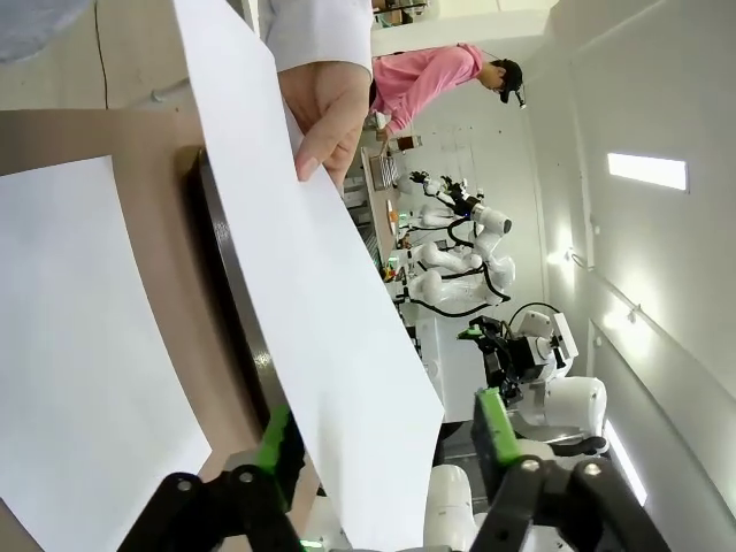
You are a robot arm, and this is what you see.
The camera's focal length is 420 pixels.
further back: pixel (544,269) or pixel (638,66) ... pixel (544,269)
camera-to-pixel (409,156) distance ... 520 centimeters
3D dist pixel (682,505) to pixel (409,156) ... 483 centimeters
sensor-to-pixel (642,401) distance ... 283 centimeters
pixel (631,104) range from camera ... 236 centimeters
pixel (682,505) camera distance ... 208 centimeters
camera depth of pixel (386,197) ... 245 centimeters
